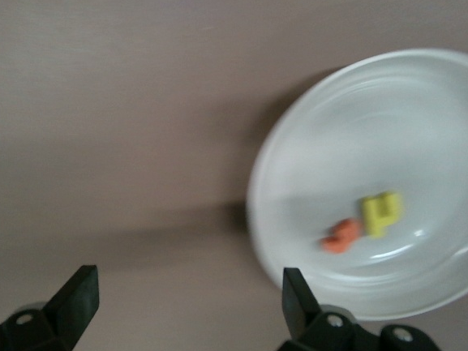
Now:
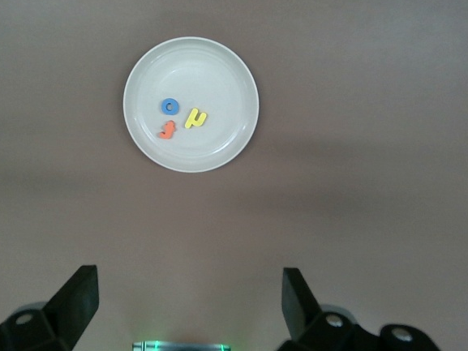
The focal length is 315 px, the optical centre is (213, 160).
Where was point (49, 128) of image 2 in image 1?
[110, 274]
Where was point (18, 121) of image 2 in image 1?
[55, 271]
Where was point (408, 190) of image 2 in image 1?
out of view
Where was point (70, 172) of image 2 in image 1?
[158, 337]
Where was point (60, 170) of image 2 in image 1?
[141, 337]
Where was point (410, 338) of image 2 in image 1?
on the gripper
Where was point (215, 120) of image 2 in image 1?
[425, 205]
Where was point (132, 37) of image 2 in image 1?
[243, 80]
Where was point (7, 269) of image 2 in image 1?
out of view
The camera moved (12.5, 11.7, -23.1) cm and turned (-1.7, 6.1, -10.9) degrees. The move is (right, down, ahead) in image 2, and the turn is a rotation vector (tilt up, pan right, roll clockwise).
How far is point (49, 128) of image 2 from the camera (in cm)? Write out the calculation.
Same point in image 1: (110, 274)
Lens distortion: small
Without the rotation = (110, 274) rotated by (1.7, -6.1, 10.9) degrees = (53, 243)
Parallax in y = 243 - 128 = 115 px
Pixels from centre = 243 - 160 = 83 px
Depth = (focal length × move down - pixels from centre × move ahead) / parallax = (315 × 11.7 - 83 × (-23.1)) / 115 = (3685.5 - (-1917.3)) / 115 = 5602.8 / 115 = 48.7 cm
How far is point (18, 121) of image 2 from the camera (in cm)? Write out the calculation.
Same point in image 1: (55, 271)
Lens distortion: small
Without the rotation = (55, 271) rotated by (1.7, -6.1, 10.9) degrees = (-7, 231)
Parallax in y = 231 - 121 = 110 px
Pixels from centre = 231 - 160 = 71 px
Depth = (focal length × move down - pixels from centre × move ahead) / parallax = (315 × 11.7 - 71 × (-23.1)) / 110 = (3685.5 - (-1640.1)) / 110 = 5325.6 / 110 = 48.4 cm
